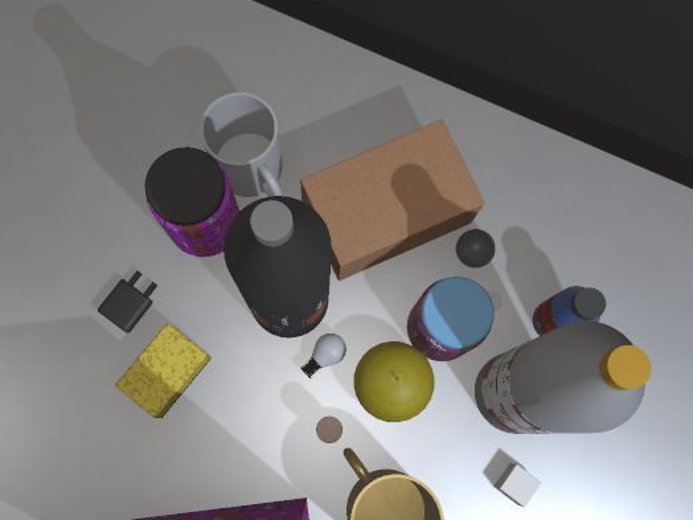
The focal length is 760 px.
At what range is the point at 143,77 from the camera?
895mm

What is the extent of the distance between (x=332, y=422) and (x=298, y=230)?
0.847 ft

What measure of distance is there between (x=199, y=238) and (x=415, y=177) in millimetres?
233

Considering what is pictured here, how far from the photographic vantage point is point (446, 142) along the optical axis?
2.642 feet

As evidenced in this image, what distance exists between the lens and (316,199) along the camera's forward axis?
786mm

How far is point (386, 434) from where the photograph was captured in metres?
0.810

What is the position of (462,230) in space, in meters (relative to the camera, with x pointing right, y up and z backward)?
(0.131, 0.033, -0.865)

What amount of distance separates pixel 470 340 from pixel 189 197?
0.301m

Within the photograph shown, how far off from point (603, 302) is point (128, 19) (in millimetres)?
632

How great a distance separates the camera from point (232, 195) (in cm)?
76.6

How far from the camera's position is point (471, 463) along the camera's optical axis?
0.806m

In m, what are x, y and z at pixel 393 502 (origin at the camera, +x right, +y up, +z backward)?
(0.049, -0.255, -0.790)

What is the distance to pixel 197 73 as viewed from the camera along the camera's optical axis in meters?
0.898

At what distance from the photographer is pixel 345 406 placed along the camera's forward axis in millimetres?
815

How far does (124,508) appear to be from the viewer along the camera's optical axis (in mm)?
783

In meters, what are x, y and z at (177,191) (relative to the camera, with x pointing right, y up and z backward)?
(-0.162, 0.066, -0.724)

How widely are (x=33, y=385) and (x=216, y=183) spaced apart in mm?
312
